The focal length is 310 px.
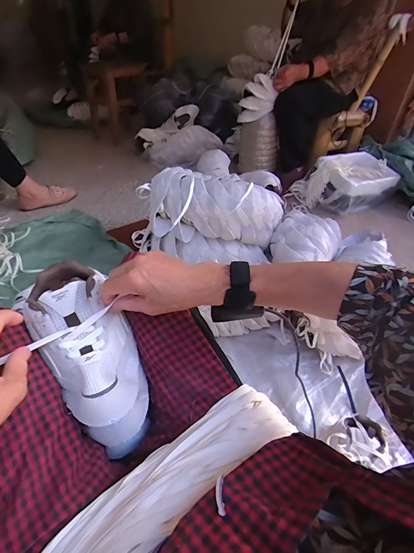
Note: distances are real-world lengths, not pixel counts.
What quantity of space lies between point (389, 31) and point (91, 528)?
193.5 cm

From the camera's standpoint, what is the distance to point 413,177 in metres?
1.438

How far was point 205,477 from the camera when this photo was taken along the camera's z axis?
0.990 ft

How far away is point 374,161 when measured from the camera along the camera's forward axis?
1.523 m

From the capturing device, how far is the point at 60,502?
0.306m

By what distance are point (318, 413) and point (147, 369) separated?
1.840 feet

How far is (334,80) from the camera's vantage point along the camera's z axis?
4.488 feet

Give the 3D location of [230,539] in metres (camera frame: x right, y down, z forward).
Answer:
(0.016, 0.183, 0.215)

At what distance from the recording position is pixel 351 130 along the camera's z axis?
1.539 metres

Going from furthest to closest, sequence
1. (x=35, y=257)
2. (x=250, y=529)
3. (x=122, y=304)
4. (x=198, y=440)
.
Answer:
(x=35, y=257) > (x=122, y=304) > (x=198, y=440) > (x=250, y=529)

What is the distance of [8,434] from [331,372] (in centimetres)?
78.8

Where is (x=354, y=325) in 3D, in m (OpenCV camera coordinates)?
(0.162, 0.054, 0.339)

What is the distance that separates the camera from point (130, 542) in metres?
0.263

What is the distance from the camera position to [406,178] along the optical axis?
145.5 cm

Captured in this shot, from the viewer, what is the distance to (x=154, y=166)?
1625 mm

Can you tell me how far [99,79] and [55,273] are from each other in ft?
5.795

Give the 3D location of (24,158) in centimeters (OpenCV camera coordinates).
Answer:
(-90.3, -58.4, 152.5)

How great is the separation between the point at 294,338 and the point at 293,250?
28.4 centimetres

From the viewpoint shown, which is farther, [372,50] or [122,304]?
[372,50]

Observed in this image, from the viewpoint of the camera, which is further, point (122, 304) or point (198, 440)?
point (122, 304)

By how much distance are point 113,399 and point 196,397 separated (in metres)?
0.103

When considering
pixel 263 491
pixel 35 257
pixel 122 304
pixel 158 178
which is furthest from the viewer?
pixel 35 257

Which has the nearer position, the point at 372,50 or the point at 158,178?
the point at 158,178
